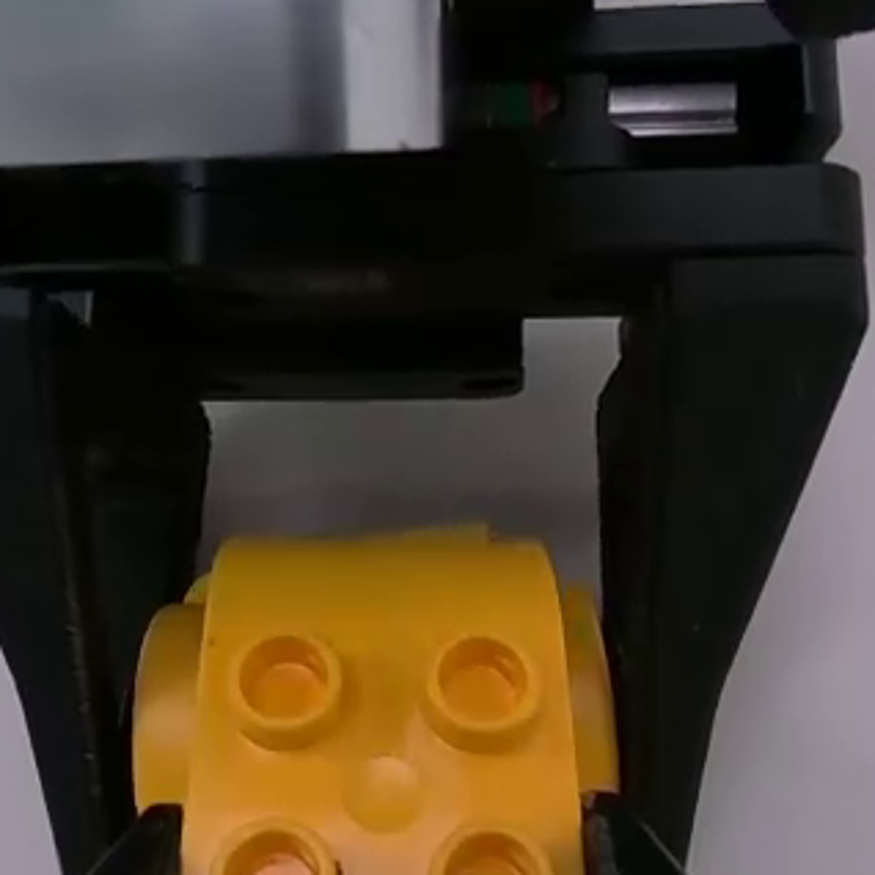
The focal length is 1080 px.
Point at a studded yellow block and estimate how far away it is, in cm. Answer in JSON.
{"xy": [378, 716], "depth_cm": 9.0}
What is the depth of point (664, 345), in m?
0.100
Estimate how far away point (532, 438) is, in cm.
17.8
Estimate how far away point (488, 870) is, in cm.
8.3
